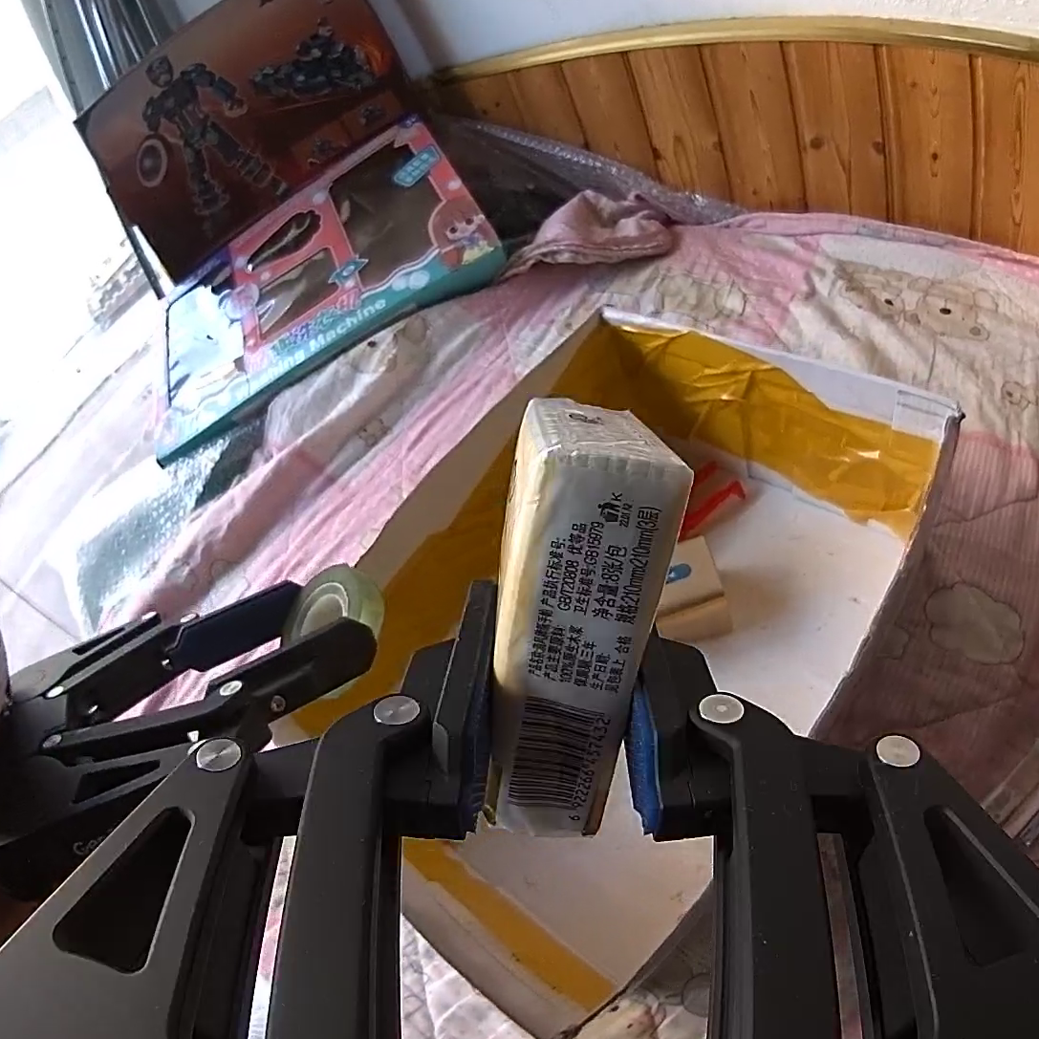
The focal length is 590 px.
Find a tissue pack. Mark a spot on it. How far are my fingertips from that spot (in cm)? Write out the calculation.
Where the fingertips would meet: pixel (553, 606), depth ≈ 12.9 cm
Tissue pack: pixel (580, 575), depth ≈ 8.3 cm
Forward = object depth − fingertip depth = 8.3 − 12.9 = -4.6 cm
Right of the fingertips ≈ 0.3 cm
Down from the fingertips ≈ -1.8 cm
Straight-line distance = √(forward² + right² + down²) = √((-4.6)² + 0.3² + (-1.8)²) = 4.9 cm
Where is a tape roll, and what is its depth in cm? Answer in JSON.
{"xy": [336, 598], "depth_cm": 18.9}
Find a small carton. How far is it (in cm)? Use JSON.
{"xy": [697, 591], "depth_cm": 29.5}
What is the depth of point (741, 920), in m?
0.04
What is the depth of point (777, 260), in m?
0.54
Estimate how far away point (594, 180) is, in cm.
67.7
